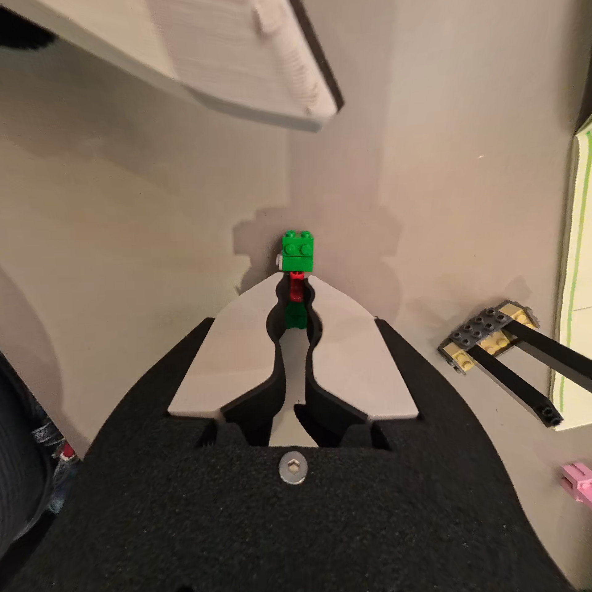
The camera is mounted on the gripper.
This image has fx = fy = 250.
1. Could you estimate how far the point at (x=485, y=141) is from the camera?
13.0 centimeters
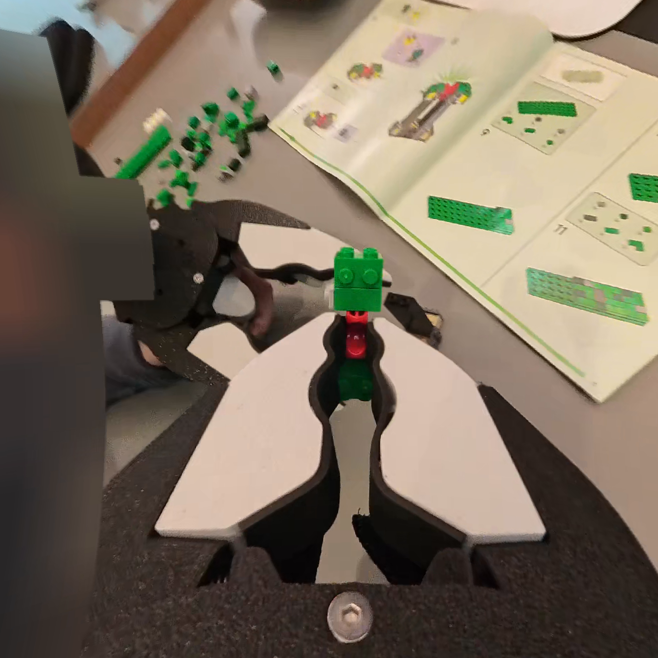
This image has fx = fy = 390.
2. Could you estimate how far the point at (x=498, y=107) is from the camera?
28.7 centimeters
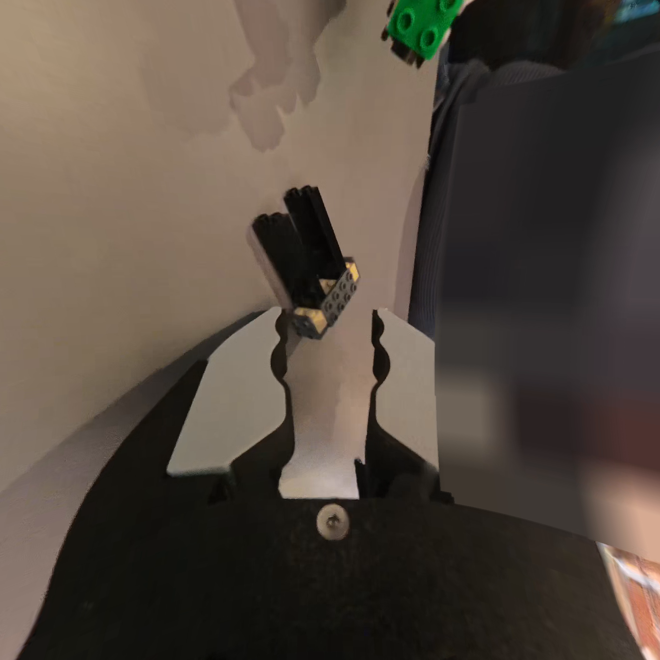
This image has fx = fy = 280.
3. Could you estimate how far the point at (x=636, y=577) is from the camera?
271.0 centimeters
